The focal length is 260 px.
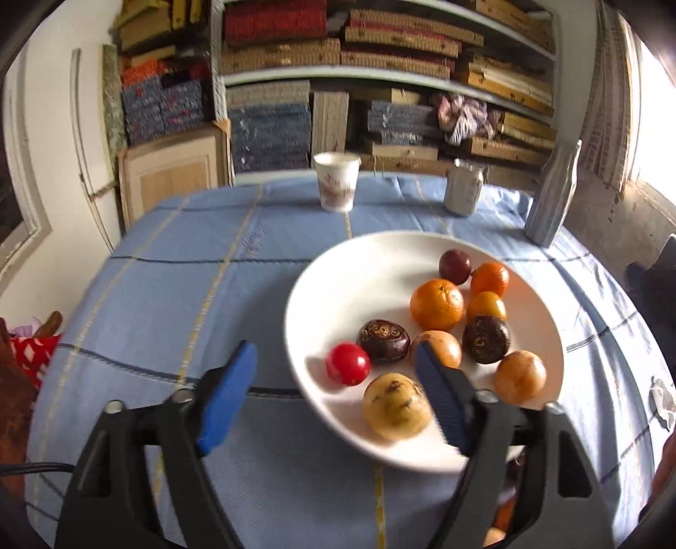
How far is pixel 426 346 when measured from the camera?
104 millimetres

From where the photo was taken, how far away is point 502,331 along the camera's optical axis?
0.172 meters

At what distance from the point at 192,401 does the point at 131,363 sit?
0.635 ft

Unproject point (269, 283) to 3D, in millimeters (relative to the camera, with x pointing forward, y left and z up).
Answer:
(277, 70, -5)

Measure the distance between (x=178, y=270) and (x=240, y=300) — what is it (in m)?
0.112

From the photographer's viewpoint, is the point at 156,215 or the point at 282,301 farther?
the point at 156,215

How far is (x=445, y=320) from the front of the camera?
0.196 m

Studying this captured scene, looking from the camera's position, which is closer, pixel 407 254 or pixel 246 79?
pixel 407 254

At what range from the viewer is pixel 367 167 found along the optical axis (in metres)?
1.180

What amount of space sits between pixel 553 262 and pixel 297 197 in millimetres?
469

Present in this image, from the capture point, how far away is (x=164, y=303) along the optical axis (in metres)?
0.245

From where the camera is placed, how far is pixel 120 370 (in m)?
0.174

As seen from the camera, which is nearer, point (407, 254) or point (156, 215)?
point (407, 254)

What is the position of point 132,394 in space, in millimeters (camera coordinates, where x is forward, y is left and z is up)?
(160, 178, -102)

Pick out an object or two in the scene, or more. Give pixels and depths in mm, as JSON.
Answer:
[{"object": "white round plate", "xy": [338, 275], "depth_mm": 253}, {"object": "small red round fruit", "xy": [347, 363], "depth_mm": 166}]

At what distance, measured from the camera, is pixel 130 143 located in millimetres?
960

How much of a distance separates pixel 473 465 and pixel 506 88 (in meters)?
1.544

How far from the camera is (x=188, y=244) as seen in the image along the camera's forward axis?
1.094 feet
